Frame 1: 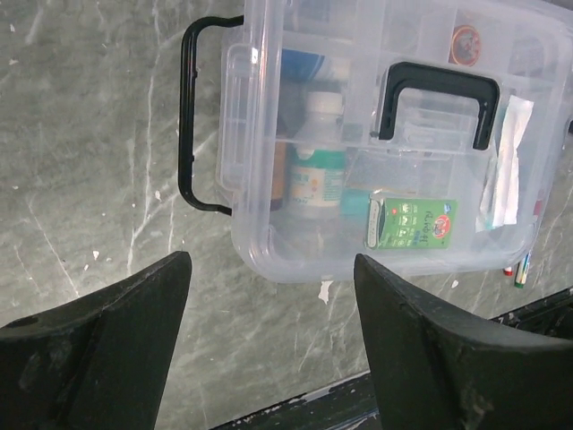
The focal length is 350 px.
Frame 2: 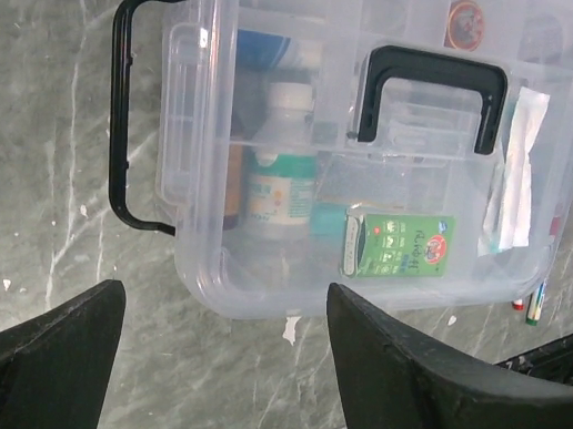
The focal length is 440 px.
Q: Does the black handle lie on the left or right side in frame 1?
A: Left
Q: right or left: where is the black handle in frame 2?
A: Left
